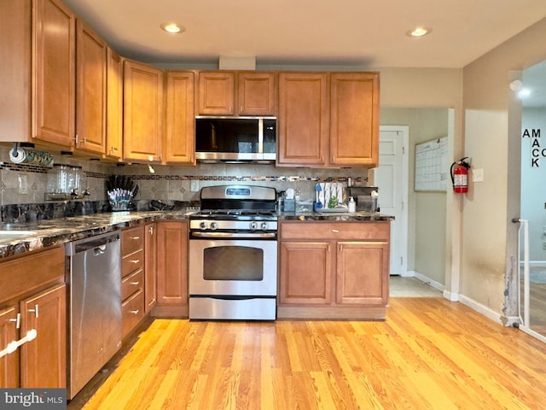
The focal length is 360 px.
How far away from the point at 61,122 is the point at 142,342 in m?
1.56

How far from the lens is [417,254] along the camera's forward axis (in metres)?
4.62

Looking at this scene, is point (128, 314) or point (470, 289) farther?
point (470, 289)

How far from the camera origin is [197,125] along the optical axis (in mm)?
3240

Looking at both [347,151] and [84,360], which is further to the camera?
[347,151]

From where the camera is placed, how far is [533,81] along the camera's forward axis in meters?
3.87

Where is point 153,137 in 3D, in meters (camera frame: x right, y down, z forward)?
(-1.06, -0.60, 3.21)

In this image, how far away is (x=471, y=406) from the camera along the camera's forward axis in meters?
1.82

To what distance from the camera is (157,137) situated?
10.6 ft

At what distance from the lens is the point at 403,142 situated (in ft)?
15.1

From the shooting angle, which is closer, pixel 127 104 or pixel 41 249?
pixel 41 249

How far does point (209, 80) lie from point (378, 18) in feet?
4.92

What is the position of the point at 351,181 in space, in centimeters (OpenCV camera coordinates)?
(80, -24, 365)

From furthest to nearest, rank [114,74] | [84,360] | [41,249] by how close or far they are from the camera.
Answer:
[114,74], [84,360], [41,249]

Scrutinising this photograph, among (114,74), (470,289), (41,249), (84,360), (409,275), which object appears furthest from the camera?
(409,275)

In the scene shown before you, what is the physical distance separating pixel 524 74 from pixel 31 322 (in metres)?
4.48

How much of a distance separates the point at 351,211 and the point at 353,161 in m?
0.50

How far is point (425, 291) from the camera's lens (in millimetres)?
4004

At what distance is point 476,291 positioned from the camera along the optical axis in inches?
133

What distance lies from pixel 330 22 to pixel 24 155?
2.24 meters

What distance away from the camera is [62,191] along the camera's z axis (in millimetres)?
2650

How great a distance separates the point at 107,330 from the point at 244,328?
1113 millimetres

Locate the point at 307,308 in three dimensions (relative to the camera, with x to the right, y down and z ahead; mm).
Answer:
(295, 886, 3088)
